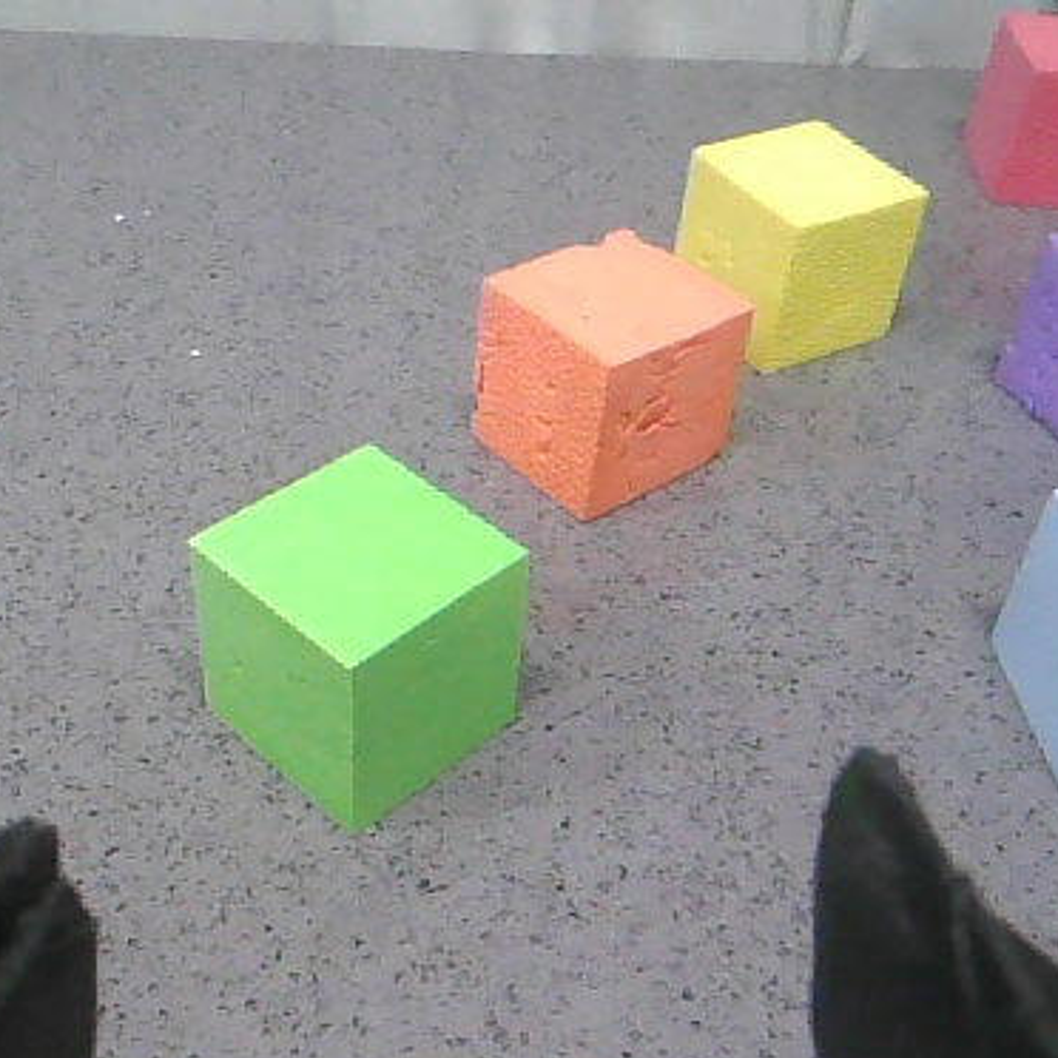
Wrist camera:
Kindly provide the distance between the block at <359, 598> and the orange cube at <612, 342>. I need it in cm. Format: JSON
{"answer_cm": 13.4}
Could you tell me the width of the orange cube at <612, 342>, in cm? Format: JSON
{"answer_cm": 8.4}
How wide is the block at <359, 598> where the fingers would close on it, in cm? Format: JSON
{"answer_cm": 8.8}
